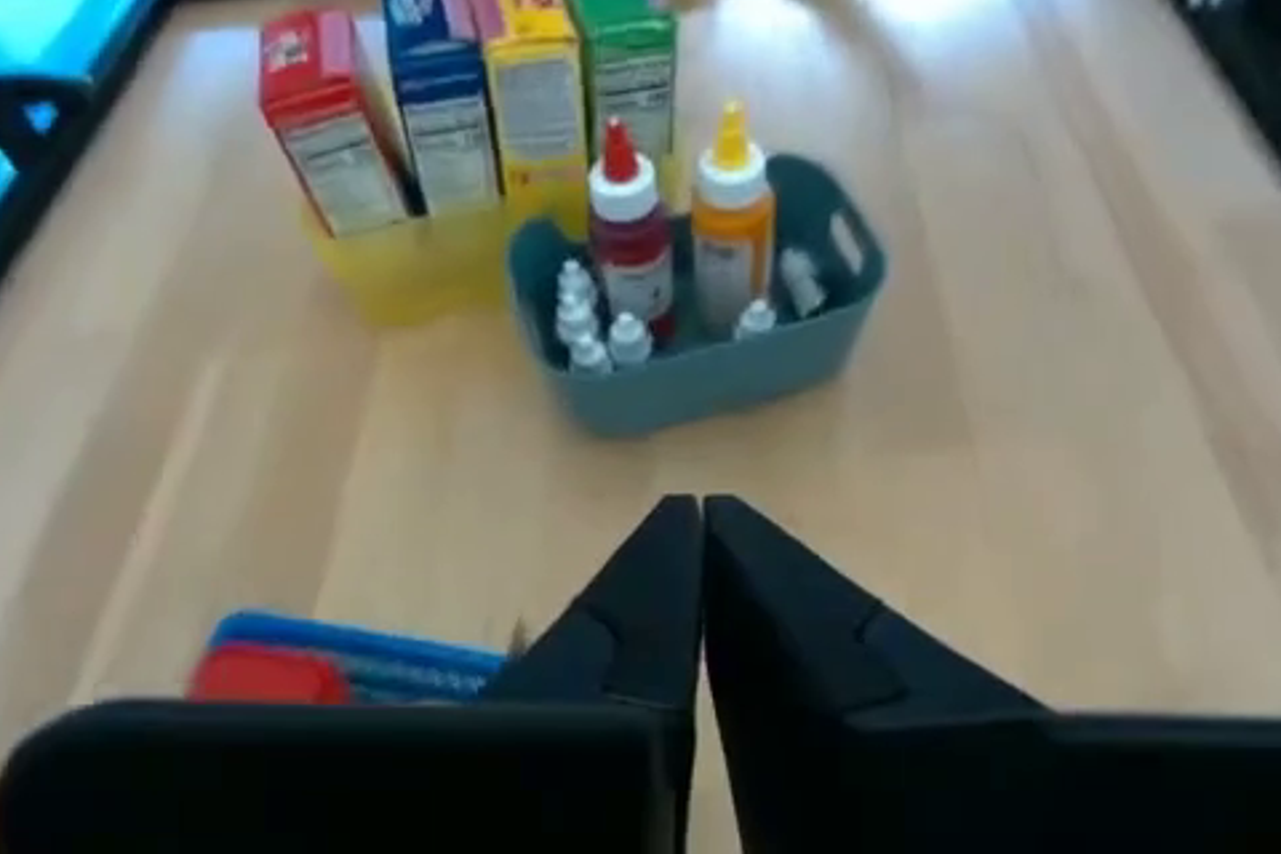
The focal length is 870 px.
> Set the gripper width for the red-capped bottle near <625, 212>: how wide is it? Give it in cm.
Just about 3.2 cm.
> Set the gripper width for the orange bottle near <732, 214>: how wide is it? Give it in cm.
Just about 3.3 cm.
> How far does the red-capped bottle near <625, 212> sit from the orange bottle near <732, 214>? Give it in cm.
About 4.4 cm.
